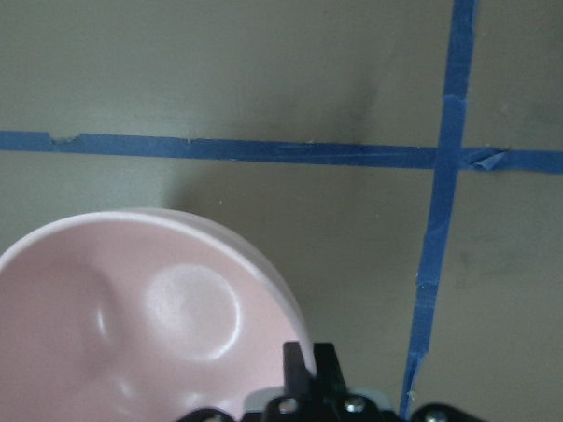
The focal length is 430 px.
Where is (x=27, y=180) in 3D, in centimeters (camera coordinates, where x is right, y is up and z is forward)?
(-13.0, 1.5, 21.9)

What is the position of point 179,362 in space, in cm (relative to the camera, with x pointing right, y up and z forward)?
(-4.6, -6.8, 19.4)

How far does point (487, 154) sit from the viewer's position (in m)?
0.189

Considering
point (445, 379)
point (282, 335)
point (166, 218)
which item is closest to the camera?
point (166, 218)

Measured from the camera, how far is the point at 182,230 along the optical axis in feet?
0.457

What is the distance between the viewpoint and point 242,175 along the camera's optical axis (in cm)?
20.5

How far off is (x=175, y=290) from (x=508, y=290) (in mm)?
155

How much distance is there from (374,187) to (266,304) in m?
0.072

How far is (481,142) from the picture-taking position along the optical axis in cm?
18.8

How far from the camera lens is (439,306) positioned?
21.3 centimetres

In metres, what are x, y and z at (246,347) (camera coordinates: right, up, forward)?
(-0.016, -0.060, 0.190)

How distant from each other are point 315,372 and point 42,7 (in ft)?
0.635

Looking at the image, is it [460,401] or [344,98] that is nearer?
[344,98]

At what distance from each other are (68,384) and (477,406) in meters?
0.198

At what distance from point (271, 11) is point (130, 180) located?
10.3cm

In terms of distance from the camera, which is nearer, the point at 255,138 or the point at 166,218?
the point at 166,218

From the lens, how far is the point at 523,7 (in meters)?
0.172

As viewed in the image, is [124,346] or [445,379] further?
[445,379]

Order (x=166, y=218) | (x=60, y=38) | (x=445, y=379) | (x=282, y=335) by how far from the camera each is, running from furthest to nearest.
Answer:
1. (x=445, y=379)
2. (x=60, y=38)
3. (x=282, y=335)
4. (x=166, y=218)

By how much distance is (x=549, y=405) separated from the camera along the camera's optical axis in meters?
0.222

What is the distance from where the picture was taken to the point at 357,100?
0.620 ft

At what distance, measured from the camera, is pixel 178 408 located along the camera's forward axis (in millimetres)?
189

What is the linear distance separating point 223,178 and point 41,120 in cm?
9.3
